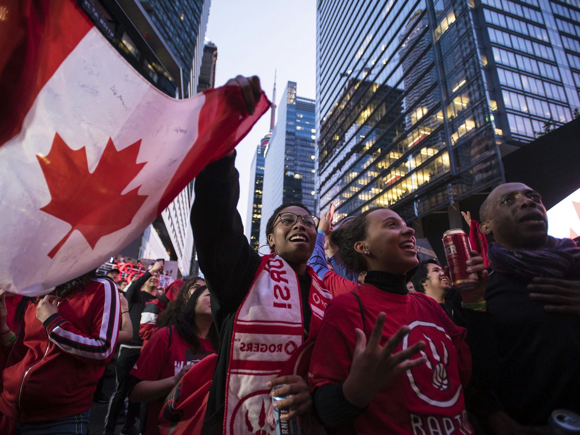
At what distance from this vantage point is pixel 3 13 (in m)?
1.32

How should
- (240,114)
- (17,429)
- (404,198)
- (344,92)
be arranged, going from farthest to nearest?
1. (344,92)
2. (404,198)
3. (17,429)
4. (240,114)

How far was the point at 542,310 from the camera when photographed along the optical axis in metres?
1.61

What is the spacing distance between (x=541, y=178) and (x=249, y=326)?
994 centimetres

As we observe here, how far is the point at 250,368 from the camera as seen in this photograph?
146 cm

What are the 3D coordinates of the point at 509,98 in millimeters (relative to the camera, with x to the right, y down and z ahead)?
(19633, -10621, 27844)

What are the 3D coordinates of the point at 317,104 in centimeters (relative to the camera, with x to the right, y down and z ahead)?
(674, -2835, 7664)

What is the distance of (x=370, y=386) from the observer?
1.10 meters

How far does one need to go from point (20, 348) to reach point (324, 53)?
8457cm

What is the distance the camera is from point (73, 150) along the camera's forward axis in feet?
4.84

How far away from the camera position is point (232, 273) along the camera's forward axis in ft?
5.35

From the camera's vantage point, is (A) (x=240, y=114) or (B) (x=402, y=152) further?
(B) (x=402, y=152)

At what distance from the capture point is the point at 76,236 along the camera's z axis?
1.42 meters

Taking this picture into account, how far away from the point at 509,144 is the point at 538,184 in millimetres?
21123

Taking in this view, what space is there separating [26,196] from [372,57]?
198 ft

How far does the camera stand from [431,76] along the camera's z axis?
119ft

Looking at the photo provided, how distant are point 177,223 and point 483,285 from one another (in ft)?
177

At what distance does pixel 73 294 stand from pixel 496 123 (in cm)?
3243

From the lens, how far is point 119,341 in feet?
9.41

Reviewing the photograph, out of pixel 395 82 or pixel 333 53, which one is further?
pixel 333 53

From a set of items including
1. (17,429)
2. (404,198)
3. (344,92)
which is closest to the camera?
(17,429)

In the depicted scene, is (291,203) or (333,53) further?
(333,53)

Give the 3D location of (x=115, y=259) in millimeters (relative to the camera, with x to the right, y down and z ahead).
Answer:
(-7765, 1848, 13374)
